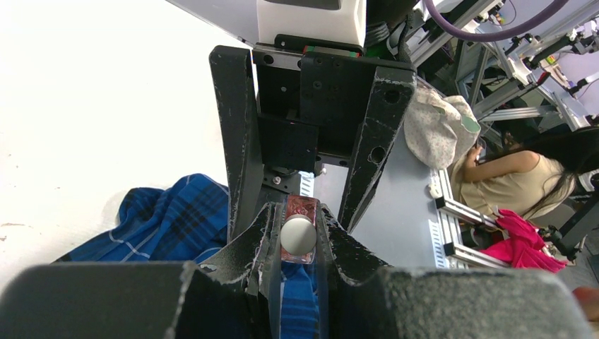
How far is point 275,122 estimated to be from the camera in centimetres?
19.9

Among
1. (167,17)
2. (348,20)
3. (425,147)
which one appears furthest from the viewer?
(425,147)

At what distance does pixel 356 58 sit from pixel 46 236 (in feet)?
1.268

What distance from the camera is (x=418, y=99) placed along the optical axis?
0.779 metres

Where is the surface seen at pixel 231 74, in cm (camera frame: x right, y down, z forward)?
(-3.9, -5.3, 16.7)

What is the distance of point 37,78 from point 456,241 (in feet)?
2.901

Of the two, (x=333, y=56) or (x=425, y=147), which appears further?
(x=425, y=147)

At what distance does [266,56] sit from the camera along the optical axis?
173mm

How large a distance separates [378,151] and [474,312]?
14.4 centimetres

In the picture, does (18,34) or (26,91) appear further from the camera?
(18,34)

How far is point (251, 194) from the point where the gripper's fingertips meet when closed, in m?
0.060

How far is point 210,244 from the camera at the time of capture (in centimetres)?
37.9

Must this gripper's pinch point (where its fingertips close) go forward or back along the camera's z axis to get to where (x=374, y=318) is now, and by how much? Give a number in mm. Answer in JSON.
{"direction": "back", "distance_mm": 115}

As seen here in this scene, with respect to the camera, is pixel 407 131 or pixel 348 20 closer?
pixel 348 20

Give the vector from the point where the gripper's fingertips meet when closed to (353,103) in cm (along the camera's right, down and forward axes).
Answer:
(3.0, -5.8, 2.8)

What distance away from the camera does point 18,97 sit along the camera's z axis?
0.387 meters

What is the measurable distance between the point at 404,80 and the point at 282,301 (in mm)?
261

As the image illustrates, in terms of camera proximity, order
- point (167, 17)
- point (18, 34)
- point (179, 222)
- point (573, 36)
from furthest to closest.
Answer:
1. point (573, 36)
2. point (167, 17)
3. point (18, 34)
4. point (179, 222)

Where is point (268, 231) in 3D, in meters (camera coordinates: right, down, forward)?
(-0.012, 0.020, 0.103)

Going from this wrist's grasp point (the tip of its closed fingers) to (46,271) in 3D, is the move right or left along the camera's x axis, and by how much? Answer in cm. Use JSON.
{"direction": "left", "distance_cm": 2.8}

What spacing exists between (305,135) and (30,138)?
0.379m

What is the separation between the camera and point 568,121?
2504 millimetres

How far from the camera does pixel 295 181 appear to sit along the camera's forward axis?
56.4 cm

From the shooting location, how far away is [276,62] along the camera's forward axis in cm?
17.3

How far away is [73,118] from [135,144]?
8.2cm

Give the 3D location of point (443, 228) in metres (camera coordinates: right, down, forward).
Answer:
(0.354, 0.140, 0.769)

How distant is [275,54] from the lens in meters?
0.170
